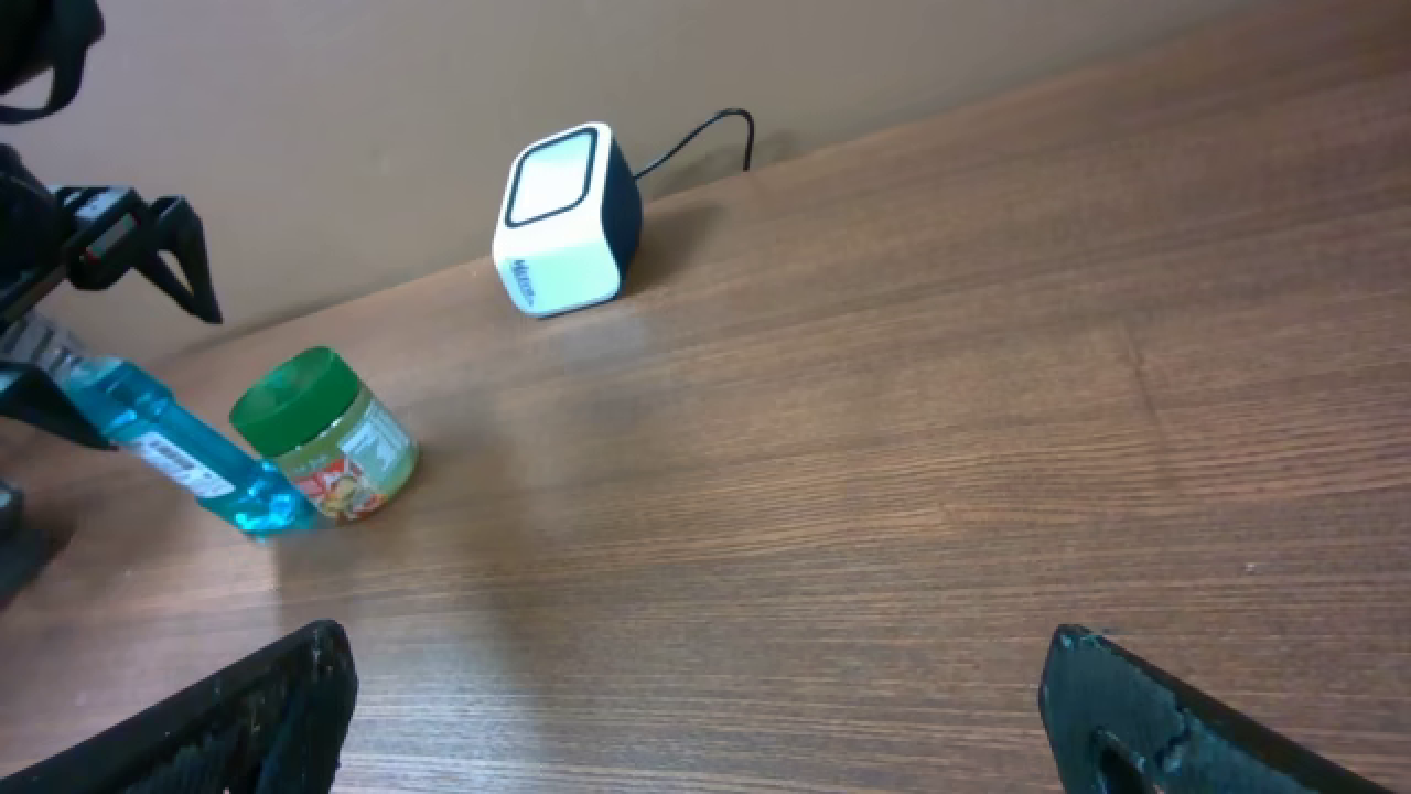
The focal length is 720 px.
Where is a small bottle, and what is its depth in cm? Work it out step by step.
Location: (237, 486)
Edge pixels: (170, 478), (208, 426)
Size in pixels = √((208 - 170)² + (478 - 426)²) = 64 px
True size ≈ 3.6 cm
Distance from the camera = focal length × true size / size in pixels = 720 × 3.6 / 64 = 40.5 cm
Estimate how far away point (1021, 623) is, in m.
0.221
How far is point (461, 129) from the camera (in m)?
0.617
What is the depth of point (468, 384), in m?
0.490
